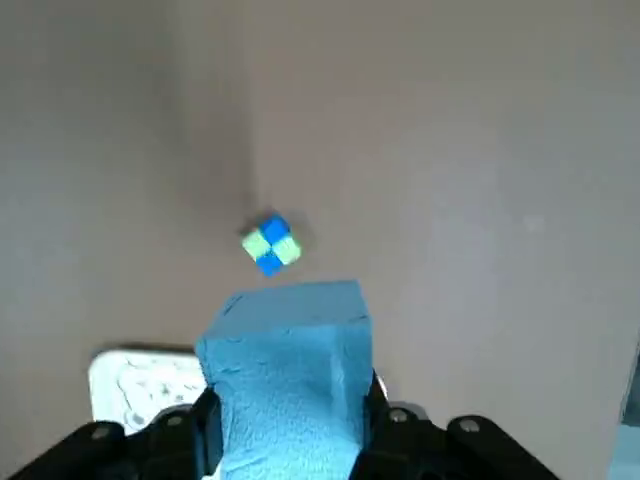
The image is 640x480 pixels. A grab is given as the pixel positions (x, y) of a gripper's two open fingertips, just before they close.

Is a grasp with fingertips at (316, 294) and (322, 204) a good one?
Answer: No

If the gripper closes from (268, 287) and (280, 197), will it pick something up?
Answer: Yes

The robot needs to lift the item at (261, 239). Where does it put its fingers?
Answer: [[248, 262], [303, 226]]

